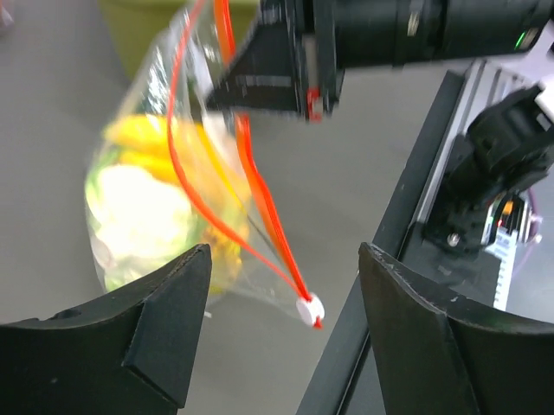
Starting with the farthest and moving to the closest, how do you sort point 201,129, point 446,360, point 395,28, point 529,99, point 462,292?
point 462,292 > point 529,99 > point 201,129 > point 395,28 > point 446,360

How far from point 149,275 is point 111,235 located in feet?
0.659

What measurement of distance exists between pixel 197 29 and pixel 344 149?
27.9 centimetres

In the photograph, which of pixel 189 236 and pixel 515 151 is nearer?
pixel 189 236

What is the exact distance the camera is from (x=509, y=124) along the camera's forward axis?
33.4 cm

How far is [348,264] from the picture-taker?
388mm

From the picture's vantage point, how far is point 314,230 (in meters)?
0.401

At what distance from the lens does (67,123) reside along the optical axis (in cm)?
41.4

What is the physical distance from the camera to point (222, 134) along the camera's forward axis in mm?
262

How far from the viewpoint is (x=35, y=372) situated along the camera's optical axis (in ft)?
0.167

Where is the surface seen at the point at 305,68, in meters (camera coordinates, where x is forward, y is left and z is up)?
(0.196, -0.014, 0.081)

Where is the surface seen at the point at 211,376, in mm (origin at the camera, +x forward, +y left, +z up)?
(313, 65, -157)

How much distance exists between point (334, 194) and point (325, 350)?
18.6cm

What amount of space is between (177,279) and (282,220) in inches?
11.75

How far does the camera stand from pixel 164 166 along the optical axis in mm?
293

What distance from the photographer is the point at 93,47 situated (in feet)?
1.571

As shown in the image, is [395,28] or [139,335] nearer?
[139,335]
